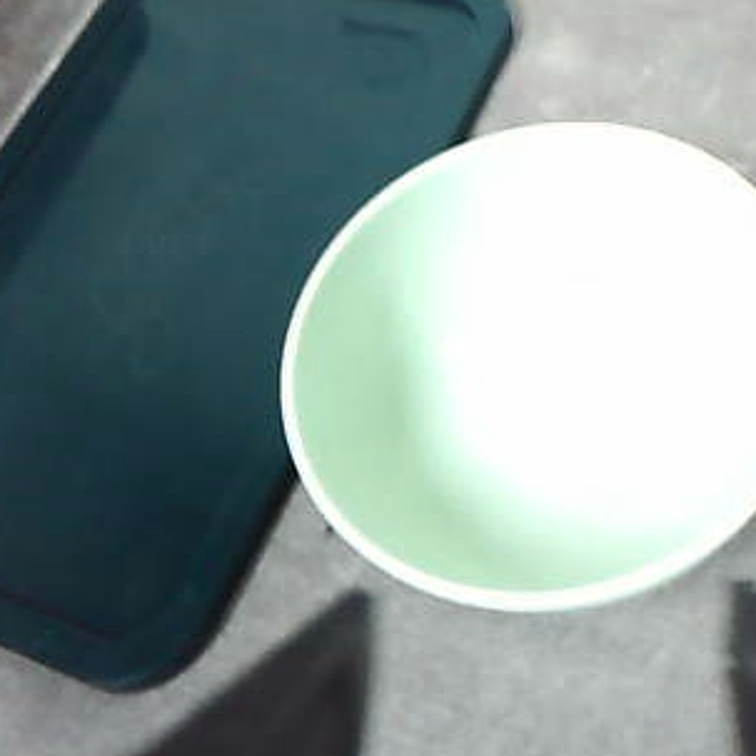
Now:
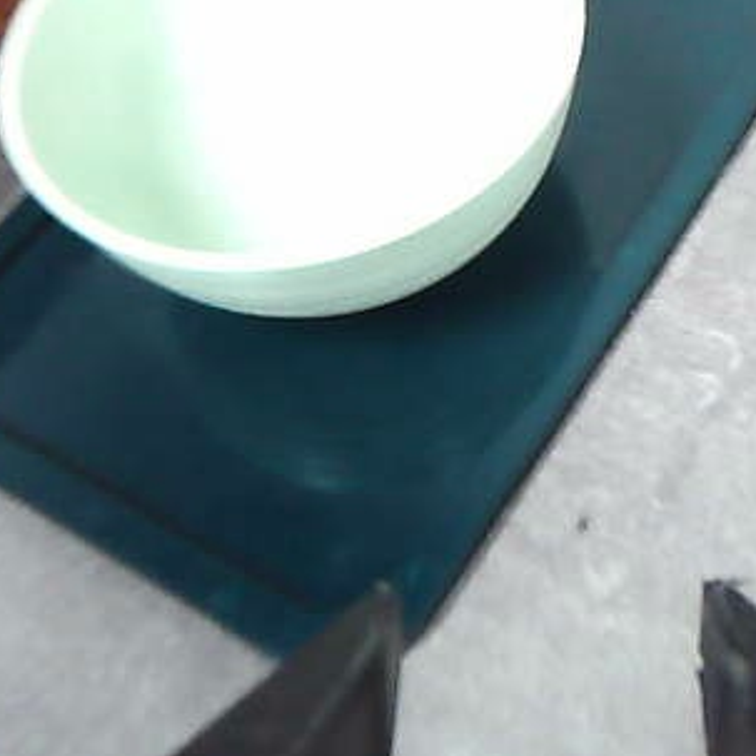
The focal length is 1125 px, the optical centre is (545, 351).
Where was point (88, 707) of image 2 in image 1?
out of view
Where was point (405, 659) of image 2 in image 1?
[197, 662]
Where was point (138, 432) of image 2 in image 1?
out of view
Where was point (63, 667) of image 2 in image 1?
out of view
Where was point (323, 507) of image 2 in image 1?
[121, 555]
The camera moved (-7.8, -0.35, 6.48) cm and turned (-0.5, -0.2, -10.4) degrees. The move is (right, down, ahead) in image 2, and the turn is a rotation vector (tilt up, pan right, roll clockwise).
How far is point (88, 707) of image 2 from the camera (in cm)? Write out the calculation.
Same point in image 1: out of view, so can't triangulate
Estimated depth ≈ 25.0 cm
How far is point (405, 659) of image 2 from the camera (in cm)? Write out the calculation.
Same point in image 1: (197, 662)
Lens distortion: small
With the camera's turn undone = (197, 662) rotated by (0.5, 0.2, 10.4) degrees = (153, 584)
Parallax in x = 153 − 405 = -252 px
Pixels from centre = 153 − 545 = -392 px
Depth = (focal length × move right − pixels from centre × move ahead) / parallax = (1125 × (-7.8) − (-392) × 6.48) / (-252) = (-8775 − (-2540.16)) / (-252) = -6234.84 / (-252) = 24.7 cm
